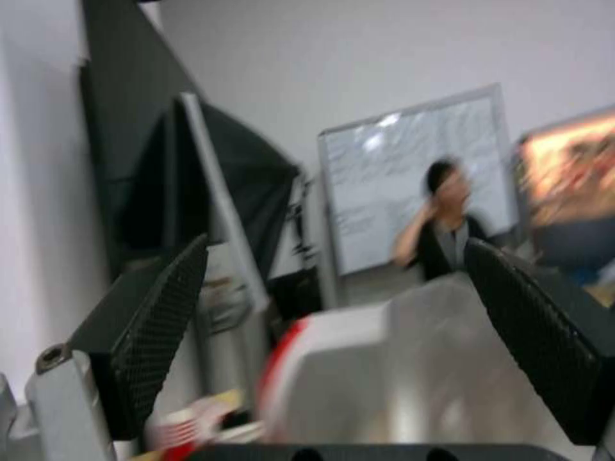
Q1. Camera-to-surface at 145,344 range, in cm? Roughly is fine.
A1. around 8cm

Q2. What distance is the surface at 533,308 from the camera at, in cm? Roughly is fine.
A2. around 8cm

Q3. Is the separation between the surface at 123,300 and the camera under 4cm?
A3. nope

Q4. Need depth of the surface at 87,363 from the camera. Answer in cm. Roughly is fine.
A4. around 7cm

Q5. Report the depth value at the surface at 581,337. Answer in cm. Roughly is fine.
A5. around 7cm

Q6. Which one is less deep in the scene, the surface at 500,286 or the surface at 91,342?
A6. the surface at 91,342

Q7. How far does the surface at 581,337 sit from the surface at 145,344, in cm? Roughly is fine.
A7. around 10cm

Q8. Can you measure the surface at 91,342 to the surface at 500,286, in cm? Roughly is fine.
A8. around 11cm

